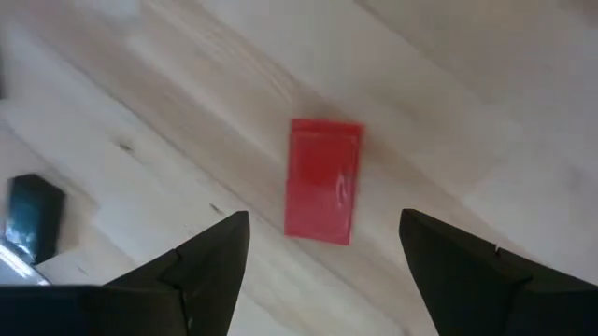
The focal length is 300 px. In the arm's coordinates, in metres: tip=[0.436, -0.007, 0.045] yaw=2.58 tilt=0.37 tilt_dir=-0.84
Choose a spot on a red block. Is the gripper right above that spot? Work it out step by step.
Red block: at (324, 140)
Spot straight below the gripper: (351, 191)
Error right in the picture ≈ -0.014 m
Error up in the picture ≈ 0.024 m
Picture right, in the arm's axes = (cos(yaw), sin(yaw)) = (cos(2.58), sin(2.58)) = (-0.846, 0.533)
Picture up, in the arm's axes = (-sin(yaw), cos(yaw)) = (-0.533, -0.846)
Move = error right · picture right + error up · picture up = -0.014 · (-0.846, 0.533) + 0.024 · (-0.533, -0.846) = (-0.001, -0.028) m
Target = tip + move = (0.436, -0.007) + (-0.001, -0.028) = (0.435, -0.035) m
Length of the move = √((-0.001)² + (-0.028)²) = 0.028 m
Lined up (within 0.02 m)? 0.028 ≥ 0.02, so no
